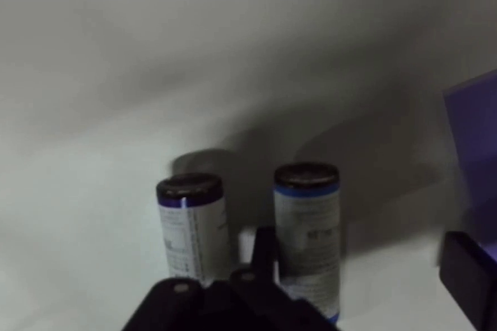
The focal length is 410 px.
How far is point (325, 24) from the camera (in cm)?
14.3
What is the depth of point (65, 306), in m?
0.18
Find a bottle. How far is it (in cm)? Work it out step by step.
Pixel: (309, 241)
Edges: (278, 243), (340, 242)
Size in pixels = sqrt((340 - 278)^2 + (243 - 242)^2) = 62 px
True size: about 2.2 cm
Depth = focal length * true size / size in pixels = 410 * 2.2 / 62 = 14.5 cm
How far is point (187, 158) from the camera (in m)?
0.16
